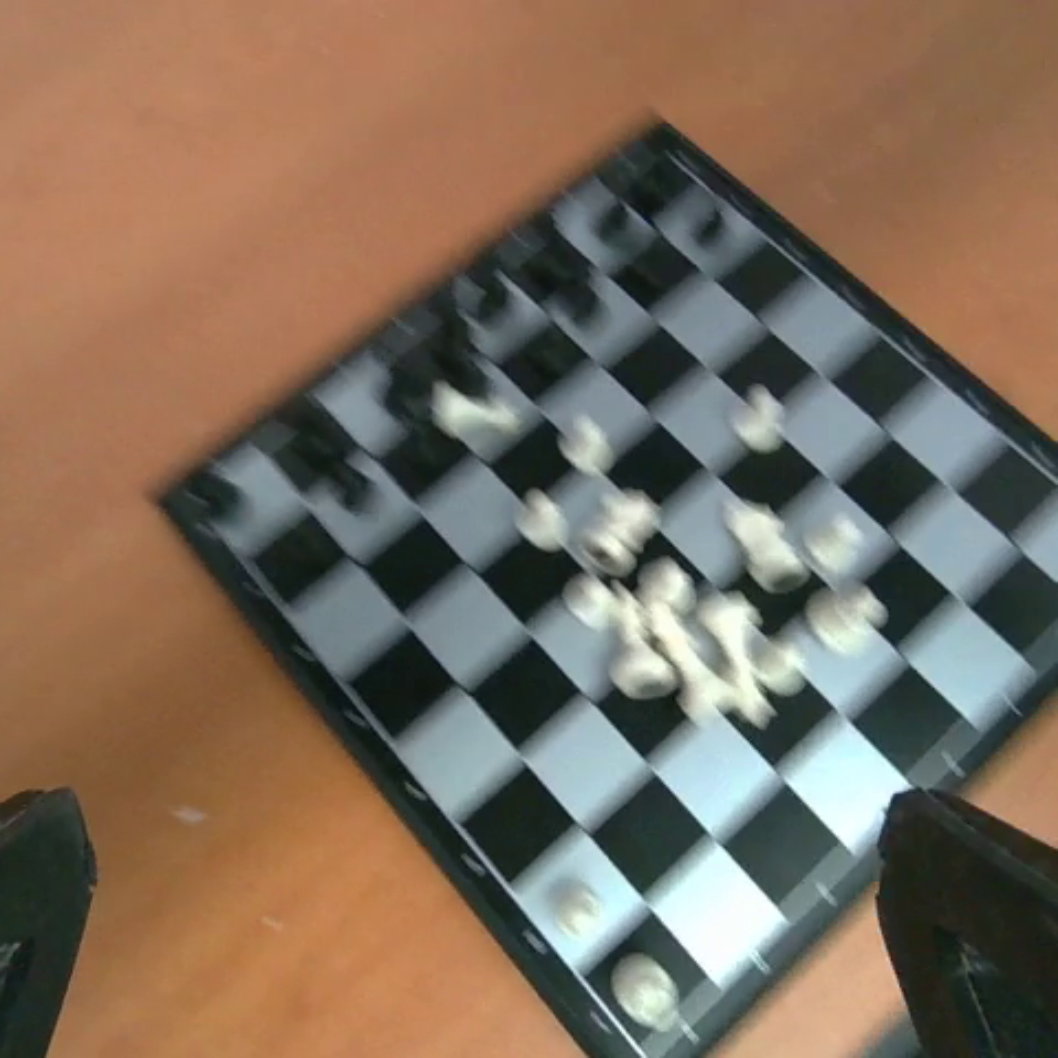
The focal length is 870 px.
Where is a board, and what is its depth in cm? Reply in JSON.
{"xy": [355, 527], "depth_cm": 33.0}
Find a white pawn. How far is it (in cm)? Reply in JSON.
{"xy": [757, 419], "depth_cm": 33.5}
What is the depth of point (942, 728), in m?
0.297
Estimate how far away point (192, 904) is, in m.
0.305
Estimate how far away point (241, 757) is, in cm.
32.1
